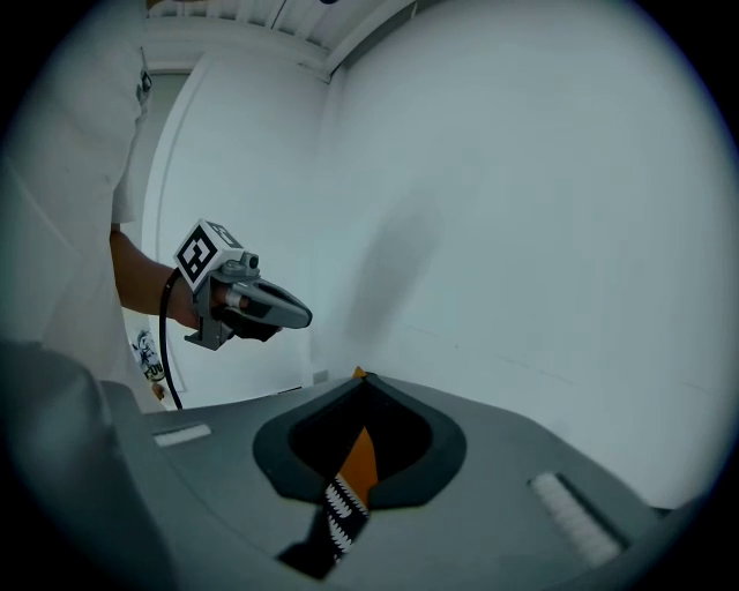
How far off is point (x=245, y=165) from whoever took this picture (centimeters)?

Roughly 78.7 centimeters.

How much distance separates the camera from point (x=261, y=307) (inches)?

Approximately 7.4 inches.

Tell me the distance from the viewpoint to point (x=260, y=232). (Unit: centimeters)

I'd estimate 93.8 centimeters.

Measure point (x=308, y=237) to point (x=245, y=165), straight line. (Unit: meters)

Roughly 0.630 meters.

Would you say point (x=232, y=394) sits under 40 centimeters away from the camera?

no

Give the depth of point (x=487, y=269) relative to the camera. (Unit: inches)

About 15.8 inches from the camera.

